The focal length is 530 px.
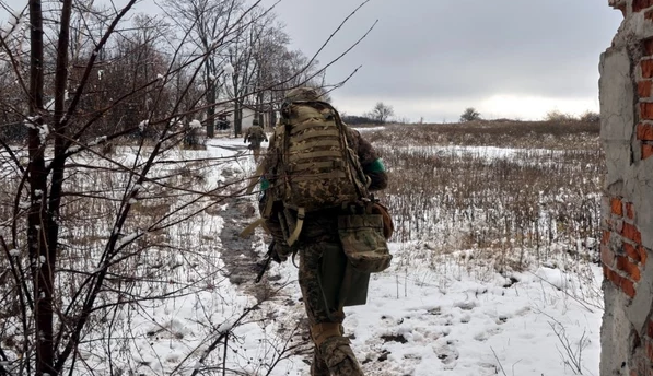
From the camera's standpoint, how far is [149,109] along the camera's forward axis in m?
2.08

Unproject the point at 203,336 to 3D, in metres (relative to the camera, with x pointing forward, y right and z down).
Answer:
(4.48, -1.04, 1.26)

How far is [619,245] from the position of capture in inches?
106

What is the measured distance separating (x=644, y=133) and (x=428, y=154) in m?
17.2

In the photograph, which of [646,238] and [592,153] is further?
[592,153]

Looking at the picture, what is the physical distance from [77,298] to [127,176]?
1.99 ft

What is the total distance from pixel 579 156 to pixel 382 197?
401 inches

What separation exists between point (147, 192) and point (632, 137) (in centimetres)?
220

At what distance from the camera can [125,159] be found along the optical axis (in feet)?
7.32

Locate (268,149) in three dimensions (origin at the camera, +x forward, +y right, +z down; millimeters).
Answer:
(3287, -361, -241)

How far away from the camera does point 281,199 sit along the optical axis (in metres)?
3.22

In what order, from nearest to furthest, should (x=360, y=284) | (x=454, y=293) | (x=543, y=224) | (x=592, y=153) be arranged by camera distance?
1. (x=360, y=284)
2. (x=454, y=293)
3. (x=543, y=224)
4. (x=592, y=153)

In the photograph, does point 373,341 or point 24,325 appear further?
point 373,341

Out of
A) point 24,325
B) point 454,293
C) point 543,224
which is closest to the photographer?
point 24,325

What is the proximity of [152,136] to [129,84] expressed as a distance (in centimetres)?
26

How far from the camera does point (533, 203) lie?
9188mm

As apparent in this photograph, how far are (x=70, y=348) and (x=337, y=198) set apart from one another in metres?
1.63

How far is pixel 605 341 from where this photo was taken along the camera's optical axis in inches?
115

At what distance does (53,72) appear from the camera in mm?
2087

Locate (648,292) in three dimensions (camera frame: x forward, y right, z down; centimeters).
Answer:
(236, 142, 46)

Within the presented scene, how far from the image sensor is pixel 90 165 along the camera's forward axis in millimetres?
2059

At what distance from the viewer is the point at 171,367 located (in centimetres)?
381

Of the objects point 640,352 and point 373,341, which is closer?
point 640,352
